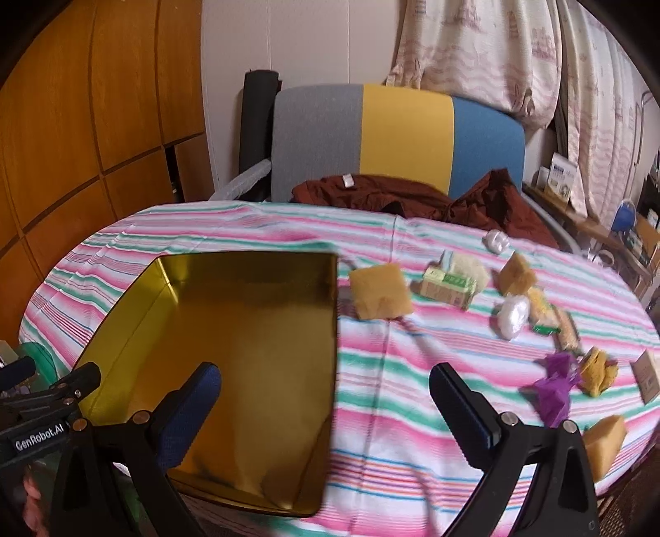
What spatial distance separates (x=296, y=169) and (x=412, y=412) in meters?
1.002

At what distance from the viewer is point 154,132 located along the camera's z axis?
0.761m

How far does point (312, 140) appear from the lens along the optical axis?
904 millimetres

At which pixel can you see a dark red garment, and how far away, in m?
(413, 198), 0.882 m

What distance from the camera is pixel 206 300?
31.8cm

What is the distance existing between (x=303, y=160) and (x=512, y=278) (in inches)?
35.47

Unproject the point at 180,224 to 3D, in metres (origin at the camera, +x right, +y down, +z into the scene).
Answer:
(-0.337, -0.151, 0.512)

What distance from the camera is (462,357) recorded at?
0.240m

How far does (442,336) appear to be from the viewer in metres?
0.265

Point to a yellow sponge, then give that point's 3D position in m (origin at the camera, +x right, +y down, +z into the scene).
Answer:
(382,291), at (0.063, 0.003, 0.269)

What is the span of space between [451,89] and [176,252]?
119.4cm

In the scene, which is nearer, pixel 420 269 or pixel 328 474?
pixel 328 474

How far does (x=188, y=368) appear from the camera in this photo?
0.236 metres

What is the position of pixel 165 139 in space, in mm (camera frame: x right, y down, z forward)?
(-731, -689, 846)

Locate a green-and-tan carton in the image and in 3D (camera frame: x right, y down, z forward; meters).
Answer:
(450, 289), at (0.158, 0.001, 0.290)

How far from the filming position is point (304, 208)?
0.527 m

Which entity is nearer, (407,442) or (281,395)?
(407,442)

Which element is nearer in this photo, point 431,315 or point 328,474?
point 328,474

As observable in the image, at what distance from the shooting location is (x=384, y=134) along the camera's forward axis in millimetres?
840

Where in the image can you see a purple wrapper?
[555, 382]

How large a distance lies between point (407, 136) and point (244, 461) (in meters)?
1.067
